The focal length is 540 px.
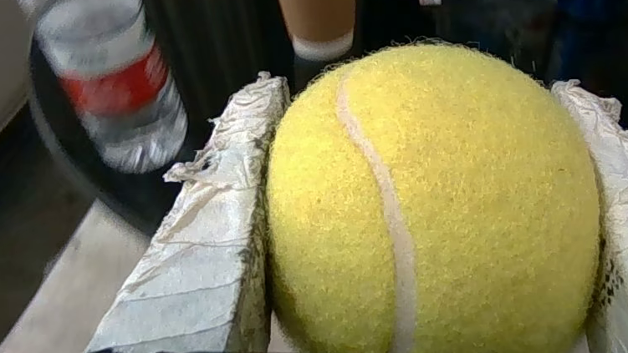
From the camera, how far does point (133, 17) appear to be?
0.353m

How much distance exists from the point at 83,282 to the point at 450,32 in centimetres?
69.6

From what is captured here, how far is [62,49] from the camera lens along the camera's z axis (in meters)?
0.346

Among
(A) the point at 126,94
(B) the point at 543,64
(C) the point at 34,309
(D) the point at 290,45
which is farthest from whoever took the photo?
(C) the point at 34,309

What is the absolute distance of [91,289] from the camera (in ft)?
2.906

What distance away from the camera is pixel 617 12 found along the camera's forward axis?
0.484 meters

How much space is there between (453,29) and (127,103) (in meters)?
0.308

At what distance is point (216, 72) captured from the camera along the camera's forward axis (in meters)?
0.502

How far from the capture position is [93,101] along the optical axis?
0.374 meters

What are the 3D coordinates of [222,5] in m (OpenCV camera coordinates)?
(-0.099, -0.186, 0.582)

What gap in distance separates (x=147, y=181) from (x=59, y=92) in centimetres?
15.8

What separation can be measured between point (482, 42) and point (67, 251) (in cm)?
76.2

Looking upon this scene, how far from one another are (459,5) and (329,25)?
0.156 metres

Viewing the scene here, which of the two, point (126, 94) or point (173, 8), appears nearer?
point (126, 94)

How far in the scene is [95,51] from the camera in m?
0.347

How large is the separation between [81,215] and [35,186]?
0.434 feet

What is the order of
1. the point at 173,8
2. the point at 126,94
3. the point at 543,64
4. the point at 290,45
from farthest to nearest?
the point at 173,8 → the point at 290,45 → the point at 543,64 → the point at 126,94

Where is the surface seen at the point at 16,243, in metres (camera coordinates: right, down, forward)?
(-0.496, 0.109, 0.967)

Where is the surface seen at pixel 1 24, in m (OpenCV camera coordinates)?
(-0.502, -0.248, 0.901)

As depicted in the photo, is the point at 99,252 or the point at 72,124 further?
the point at 99,252

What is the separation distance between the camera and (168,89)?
15.90 inches

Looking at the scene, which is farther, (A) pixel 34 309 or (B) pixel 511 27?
(A) pixel 34 309

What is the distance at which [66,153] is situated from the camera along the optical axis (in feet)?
1.487
